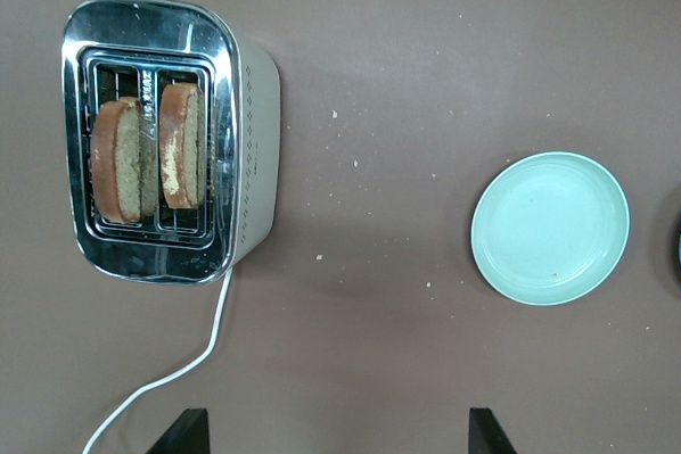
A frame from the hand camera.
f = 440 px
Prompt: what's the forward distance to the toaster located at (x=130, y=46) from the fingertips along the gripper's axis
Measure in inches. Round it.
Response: 8 in

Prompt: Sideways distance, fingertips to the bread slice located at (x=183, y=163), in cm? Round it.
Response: Left by 14 cm

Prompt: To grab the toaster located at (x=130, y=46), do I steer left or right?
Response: Left

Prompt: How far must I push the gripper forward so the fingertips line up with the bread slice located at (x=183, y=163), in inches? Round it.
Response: 8 in

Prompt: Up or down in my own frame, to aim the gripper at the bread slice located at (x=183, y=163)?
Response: Up

